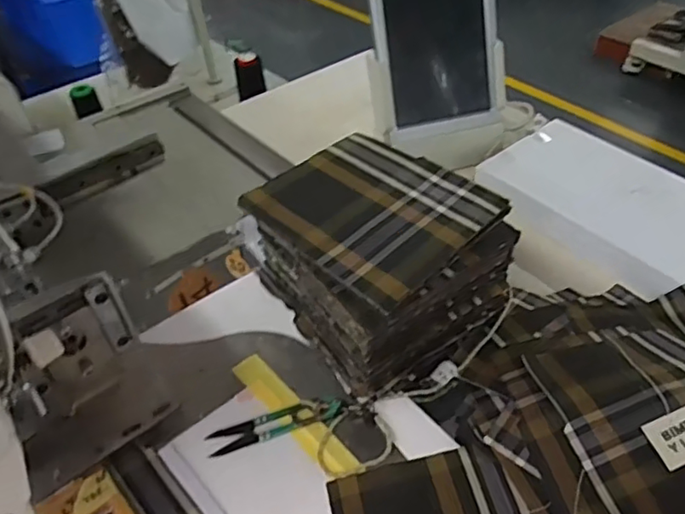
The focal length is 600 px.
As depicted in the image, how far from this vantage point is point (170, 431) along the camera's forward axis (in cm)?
48.4

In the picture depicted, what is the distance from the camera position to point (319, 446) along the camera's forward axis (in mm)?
460

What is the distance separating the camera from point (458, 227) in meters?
0.454

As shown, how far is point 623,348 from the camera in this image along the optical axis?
0.483m

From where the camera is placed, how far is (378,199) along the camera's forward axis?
1.585ft

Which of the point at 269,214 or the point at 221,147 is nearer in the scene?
the point at 269,214

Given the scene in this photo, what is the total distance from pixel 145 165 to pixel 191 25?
467 millimetres

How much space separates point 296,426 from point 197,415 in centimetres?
8.5

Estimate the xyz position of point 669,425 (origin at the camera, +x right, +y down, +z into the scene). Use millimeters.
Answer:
(234, 121, 413)

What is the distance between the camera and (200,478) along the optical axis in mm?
447

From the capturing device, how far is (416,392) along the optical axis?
489 mm

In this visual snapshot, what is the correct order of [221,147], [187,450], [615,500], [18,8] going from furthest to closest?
1. [18,8]
2. [221,147]
3. [187,450]
4. [615,500]

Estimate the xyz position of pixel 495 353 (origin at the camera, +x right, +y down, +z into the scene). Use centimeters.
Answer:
(13.2, 8.3, 50.4)

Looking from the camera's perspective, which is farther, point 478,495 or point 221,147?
point 221,147

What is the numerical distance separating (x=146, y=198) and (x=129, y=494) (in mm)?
350

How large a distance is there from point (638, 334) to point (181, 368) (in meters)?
0.392

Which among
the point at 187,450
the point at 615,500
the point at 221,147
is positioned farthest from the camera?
the point at 221,147

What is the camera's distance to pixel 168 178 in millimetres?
715

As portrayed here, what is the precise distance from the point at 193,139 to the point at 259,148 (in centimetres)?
8.8

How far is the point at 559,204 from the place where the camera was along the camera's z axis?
0.611 metres

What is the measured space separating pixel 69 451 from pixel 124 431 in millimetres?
39

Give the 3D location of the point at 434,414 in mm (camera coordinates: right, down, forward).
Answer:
(75, 127, 480)
